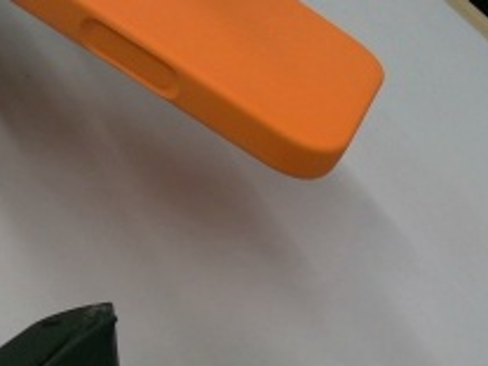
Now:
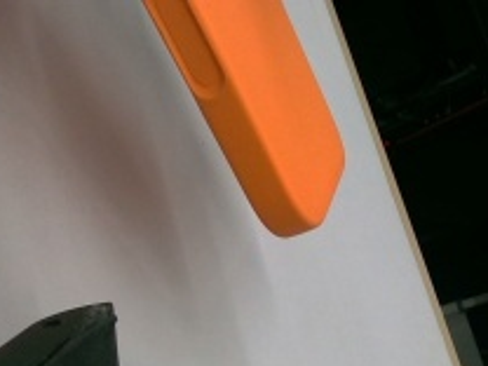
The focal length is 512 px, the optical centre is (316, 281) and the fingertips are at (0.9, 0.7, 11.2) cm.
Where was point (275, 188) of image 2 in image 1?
[274, 139]
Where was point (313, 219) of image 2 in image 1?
[330, 146]
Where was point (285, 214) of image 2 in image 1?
[297, 156]
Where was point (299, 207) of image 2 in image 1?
[304, 143]
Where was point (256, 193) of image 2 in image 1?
[261, 151]
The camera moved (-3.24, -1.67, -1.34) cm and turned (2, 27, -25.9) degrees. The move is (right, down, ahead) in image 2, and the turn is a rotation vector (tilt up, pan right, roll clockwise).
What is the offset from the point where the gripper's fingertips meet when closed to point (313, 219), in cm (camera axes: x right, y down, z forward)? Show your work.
In image 1: (330, 146)
Lens distortion: small
Corrected for the turn = (330, 146) rotated by (-2, -27, 25.9) degrees = (144, 120)
Shift in x = 144 - 313 = -169 px
Pixels from centre = 144 - 316 = -172 px
Depth = (focal length * move right - pixels from centre * move ahead) / shift = (512 * (-3.24) - (-172) * (-1.34)) / (-169) = (-1658.88 - 230.48) / (-169) = -1889.36 / (-169) = 11.2 cm
Right of the camera = (x - centre x) * depth / focal length = (313 - 316) * 11.2 / 512 = -0.1 cm
Down from the camera = (y - centre y) * depth / focal length = (219 - 281) * 11.2 / 512 = -1.4 cm
From the fingertips = (right, down, depth) - fingertips = (-0.1, -1.4, 11.2) - (0.9, 0.7, 11.2) = (-1.0, -2.1, 0.0) cm
Would closing now pinch that exact spot? no
